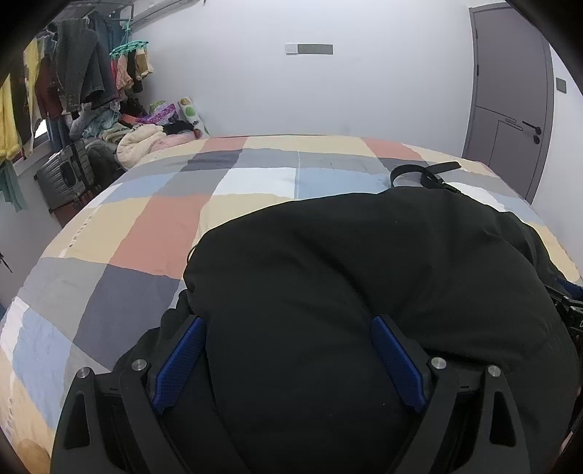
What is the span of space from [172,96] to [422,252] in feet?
7.09

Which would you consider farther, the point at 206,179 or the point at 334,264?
the point at 206,179

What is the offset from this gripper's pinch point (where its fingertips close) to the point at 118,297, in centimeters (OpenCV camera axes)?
(-24.9, 2.6, 12.2)

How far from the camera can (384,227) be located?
4.58 inches

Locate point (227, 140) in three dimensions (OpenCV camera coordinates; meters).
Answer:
(-0.248, -0.460, 0.793)

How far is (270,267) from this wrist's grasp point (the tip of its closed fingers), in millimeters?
34

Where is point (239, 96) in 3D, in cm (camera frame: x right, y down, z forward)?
(-39.1, -124.9, 141.2)

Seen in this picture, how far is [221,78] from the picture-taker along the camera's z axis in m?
1.30

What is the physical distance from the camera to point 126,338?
204mm

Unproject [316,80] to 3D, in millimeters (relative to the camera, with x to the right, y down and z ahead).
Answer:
(201, -1299, 1278)

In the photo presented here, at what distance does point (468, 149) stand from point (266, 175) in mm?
1955

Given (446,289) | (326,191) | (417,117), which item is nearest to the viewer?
(446,289)

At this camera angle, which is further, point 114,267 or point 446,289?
point 114,267

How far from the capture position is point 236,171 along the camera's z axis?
0.55 meters

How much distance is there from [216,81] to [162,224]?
64.96 inches

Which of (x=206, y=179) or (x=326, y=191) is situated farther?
(x=206, y=179)

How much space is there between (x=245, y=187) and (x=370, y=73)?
5.087 ft

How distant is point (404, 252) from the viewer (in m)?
0.11

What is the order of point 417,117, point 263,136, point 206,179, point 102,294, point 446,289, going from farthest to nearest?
point 417,117, point 263,136, point 206,179, point 102,294, point 446,289

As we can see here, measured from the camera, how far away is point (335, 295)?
10.9cm

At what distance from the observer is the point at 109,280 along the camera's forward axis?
10.89 inches

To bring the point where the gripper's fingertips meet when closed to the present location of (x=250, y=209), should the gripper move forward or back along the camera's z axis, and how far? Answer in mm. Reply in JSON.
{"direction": "forward", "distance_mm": 269}

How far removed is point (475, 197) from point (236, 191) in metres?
0.61

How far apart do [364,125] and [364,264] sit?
1787mm

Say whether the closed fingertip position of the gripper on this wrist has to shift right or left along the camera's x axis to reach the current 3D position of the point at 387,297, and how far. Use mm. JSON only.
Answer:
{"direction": "right", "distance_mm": 52}

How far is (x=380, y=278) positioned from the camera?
11.1 cm

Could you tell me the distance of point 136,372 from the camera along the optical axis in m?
0.06
